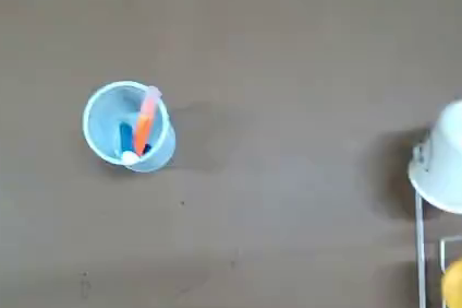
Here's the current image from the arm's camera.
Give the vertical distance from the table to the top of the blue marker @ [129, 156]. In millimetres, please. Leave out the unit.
118
